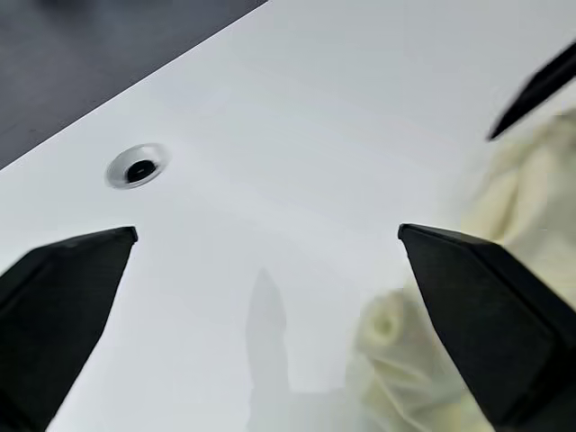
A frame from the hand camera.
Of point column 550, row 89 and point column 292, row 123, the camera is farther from point column 292, row 123.
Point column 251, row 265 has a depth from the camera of two hundred three millimetres.
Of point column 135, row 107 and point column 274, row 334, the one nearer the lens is point column 274, row 334.
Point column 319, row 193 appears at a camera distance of two hundred thirty-four millimetres.
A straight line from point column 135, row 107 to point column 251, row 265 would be two hundred ninety-seven millimetres long.
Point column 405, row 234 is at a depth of ninety-nine millimetres.
